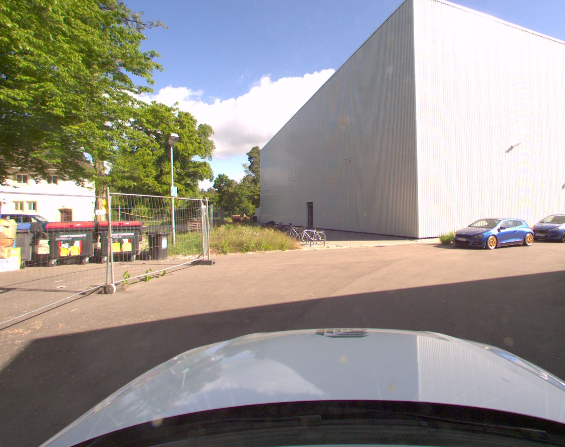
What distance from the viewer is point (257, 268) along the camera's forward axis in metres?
8.98

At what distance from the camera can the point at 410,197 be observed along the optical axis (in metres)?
17.7

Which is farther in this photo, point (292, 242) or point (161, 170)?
point (161, 170)

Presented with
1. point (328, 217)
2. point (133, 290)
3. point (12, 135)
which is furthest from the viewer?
point (328, 217)

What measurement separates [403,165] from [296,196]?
22787 millimetres

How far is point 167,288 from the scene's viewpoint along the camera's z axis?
7.29 m

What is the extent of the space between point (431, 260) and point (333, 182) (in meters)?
19.9

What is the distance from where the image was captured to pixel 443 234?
582 inches

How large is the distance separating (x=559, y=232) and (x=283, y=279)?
1539 centimetres

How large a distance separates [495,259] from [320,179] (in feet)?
76.5

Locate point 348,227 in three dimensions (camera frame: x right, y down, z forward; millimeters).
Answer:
(5693, 285, 25917)

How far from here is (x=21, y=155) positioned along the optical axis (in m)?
14.7

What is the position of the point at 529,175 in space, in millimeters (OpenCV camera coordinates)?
(17358, -3308, 19277)

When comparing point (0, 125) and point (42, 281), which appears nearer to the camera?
point (42, 281)

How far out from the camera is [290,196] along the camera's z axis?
4324 cm

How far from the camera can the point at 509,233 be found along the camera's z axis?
1268 cm

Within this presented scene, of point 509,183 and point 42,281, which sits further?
point 509,183

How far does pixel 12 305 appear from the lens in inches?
262

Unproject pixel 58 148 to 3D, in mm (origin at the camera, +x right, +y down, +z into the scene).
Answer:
(-7425, -2548, 12060)

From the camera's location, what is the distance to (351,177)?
2512cm

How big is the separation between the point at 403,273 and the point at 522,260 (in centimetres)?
541

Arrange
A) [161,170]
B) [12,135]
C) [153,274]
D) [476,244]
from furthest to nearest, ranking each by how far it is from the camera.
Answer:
[161,170]
[12,135]
[476,244]
[153,274]

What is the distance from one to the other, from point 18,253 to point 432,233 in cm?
1790
